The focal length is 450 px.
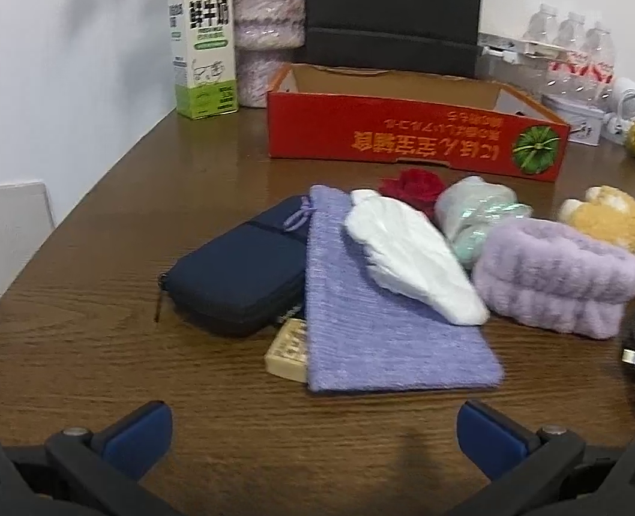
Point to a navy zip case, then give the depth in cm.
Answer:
[240, 279], 23.4 cm

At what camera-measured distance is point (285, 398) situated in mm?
199

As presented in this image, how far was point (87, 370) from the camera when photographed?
206 mm

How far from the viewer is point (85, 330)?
0.758 ft

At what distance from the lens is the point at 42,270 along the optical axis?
28.2 centimetres

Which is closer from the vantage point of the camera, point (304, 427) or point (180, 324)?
point (304, 427)

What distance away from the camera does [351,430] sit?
185 millimetres

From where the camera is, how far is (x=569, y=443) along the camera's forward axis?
0.082 metres

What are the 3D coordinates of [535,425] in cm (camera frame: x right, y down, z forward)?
(10.5, 7.8, 18.5)

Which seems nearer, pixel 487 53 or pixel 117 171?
pixel 117 171

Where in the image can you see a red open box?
[415, 138]

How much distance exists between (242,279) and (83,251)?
153mm

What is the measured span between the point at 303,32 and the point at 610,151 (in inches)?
21.18

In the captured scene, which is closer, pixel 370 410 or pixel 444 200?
pixel 370 410

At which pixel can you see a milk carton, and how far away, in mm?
(203, 51), 560 mm

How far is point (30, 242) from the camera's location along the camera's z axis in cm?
88.8

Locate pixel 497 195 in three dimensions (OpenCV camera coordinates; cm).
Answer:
(11.6, -4.2, 27.3)

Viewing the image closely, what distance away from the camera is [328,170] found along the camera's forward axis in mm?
436

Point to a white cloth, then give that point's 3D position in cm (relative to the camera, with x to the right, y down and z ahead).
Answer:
[415, 261], at (5.4, 0.1, 24.7)

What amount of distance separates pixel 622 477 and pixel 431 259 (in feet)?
0.670

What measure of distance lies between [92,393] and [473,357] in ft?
0.629

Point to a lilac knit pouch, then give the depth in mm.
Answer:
(379, 327), 231 mm
